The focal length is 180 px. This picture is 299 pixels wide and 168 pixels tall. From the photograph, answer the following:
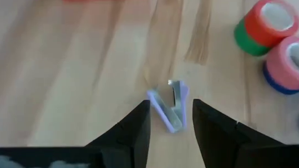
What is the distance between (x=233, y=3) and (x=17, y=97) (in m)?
0.325

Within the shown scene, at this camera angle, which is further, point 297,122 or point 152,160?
point 297,122

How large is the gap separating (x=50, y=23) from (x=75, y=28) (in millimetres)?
31

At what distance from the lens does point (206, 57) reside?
24.0 centimetres

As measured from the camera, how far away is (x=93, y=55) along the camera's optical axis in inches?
8.88

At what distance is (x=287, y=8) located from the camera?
0.219 metres

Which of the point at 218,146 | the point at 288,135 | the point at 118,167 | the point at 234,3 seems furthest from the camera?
the point at 234,3

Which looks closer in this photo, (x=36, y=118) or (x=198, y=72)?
(x=36, y=118)

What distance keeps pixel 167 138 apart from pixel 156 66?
0.286ft

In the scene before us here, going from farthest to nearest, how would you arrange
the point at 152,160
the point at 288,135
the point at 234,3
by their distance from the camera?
the point at 234,3 → the point at 288,135 → the point at 152,160

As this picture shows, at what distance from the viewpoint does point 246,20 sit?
0.229 m

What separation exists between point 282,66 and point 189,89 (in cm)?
10.8

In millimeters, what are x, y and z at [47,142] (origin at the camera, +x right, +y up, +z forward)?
(-102, -58, 186)

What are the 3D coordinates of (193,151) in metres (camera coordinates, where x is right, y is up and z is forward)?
(0.048, -0.074, 0.195)

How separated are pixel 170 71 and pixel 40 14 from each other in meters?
0.185

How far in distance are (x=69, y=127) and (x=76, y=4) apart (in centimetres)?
16.7

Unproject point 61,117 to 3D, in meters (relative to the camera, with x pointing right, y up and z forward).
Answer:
(-0.093, -0.036, 0.196)

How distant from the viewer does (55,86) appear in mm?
207

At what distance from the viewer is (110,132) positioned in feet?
0.224

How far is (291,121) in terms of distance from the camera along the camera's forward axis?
8.59 inches

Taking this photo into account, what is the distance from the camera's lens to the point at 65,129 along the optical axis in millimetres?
192

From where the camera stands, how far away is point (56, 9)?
24.4 cm
